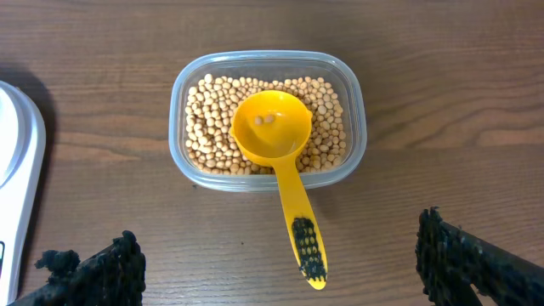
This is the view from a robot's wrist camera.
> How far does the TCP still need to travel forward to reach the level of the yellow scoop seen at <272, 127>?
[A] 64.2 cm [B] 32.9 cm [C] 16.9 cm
C
